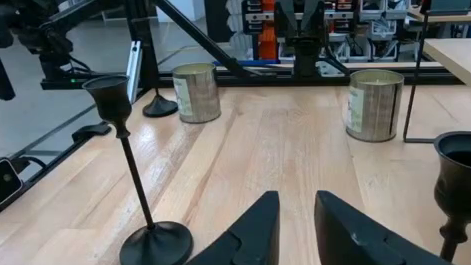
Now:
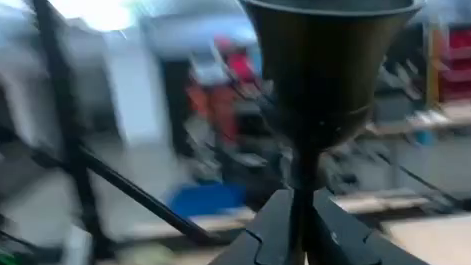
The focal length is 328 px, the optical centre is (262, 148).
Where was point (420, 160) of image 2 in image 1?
hidden
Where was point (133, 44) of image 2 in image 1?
out of view
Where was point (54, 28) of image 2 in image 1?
out of view
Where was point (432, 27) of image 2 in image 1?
out of view
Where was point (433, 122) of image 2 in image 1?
out of view
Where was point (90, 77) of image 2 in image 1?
out of view
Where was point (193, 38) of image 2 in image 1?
out of view
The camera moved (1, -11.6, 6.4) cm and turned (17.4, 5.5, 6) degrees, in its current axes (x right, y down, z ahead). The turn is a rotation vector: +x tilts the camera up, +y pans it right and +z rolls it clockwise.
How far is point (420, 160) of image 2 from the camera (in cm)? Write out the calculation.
Same point in image 1: hidden, so can't triangulate
Estimated depth ≈ 387.6 cm
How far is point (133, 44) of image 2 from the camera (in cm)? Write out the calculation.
Same point in image 1: out of view, so can't triangulate
Estimated depth ≈ 383.8 cm
